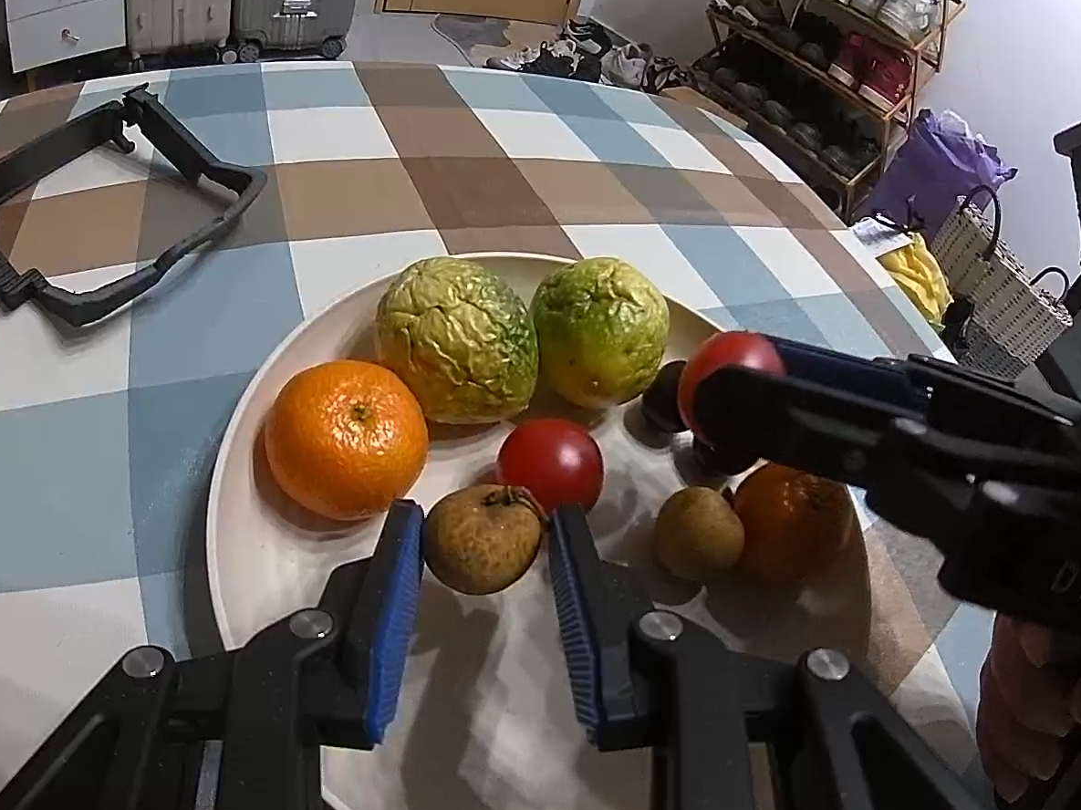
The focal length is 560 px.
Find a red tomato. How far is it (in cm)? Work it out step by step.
Location: (548, 456)
Opposite edges: (496, 465), (602, 465)
Apparent size = 602 - 496 = 106 px
Actual size ~ 2.9 cm
Depth = focal length * actual size / apparent size = 560 * 2.9 / 106 = 15.3 cm
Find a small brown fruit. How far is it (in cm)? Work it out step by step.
Location: (483, 534)
Opposite edges: (424, 532), (539, 546)
Apparent size = sqrt((539 - 424)**2 + (546 - 532)**2) = 116 px
Actual size ~ 2.4 cm
Depth = focal length * actual size / apparent size = 560 * 2.4 / 116 = 11.6 cm
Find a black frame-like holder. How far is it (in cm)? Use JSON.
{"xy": [108, 119], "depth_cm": 22.0}
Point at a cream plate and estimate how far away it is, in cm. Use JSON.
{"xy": [483, 782], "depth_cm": 10.7}
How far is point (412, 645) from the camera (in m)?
0.129
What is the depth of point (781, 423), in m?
0.107
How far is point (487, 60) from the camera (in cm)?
153.4
